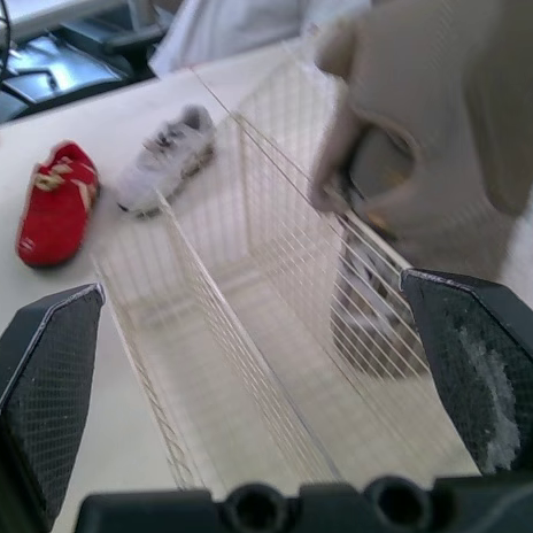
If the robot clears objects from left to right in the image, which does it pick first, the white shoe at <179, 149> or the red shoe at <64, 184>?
the red shoe
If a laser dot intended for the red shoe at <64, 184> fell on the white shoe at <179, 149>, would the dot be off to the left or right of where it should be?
right
